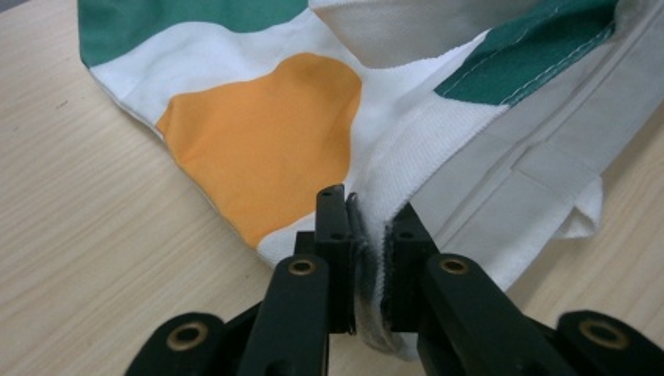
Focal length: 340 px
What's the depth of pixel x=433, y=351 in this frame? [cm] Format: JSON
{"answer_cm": 6.7}

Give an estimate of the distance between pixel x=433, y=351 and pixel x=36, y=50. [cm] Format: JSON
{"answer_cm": 38.4}

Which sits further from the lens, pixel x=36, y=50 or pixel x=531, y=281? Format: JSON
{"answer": "pixel x=36, y=50"}

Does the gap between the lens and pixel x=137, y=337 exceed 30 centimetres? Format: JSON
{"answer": false}

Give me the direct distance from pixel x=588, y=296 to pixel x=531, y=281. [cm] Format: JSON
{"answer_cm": 2.3}

